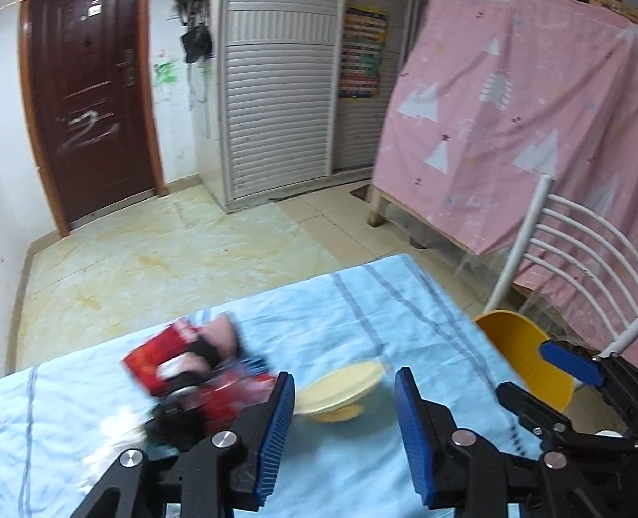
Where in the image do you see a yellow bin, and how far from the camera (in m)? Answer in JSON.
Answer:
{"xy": [530, 358], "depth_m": 0.459}

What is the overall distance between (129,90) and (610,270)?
2.473m

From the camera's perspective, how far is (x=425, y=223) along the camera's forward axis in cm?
162.3

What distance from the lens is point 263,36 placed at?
4.508 ft

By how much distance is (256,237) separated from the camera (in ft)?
5.677

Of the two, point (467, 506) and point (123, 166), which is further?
point (123, 166)

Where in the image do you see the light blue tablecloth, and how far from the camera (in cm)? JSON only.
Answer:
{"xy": [371, 471], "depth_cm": 18.9}

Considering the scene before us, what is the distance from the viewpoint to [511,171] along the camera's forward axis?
1.107m

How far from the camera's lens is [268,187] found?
198.8cm

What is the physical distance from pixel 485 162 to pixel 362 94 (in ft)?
3.853

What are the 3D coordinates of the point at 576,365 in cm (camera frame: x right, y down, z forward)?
(19.2, 7.3, 16.8)

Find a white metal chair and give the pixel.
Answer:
(592, 271)

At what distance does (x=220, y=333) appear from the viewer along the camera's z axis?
0.231 metres

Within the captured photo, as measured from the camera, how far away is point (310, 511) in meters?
0.165

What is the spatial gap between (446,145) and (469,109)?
208 mm

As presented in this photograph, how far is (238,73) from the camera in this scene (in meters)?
1.440

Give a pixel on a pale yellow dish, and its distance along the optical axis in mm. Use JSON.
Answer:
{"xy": [341, 389], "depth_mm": 208}

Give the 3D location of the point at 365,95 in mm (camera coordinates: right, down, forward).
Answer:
(305, -1169, 2006)

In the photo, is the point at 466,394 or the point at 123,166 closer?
the point at 466,394

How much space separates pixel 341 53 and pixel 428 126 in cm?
88.1

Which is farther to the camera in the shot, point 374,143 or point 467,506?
point 374,143
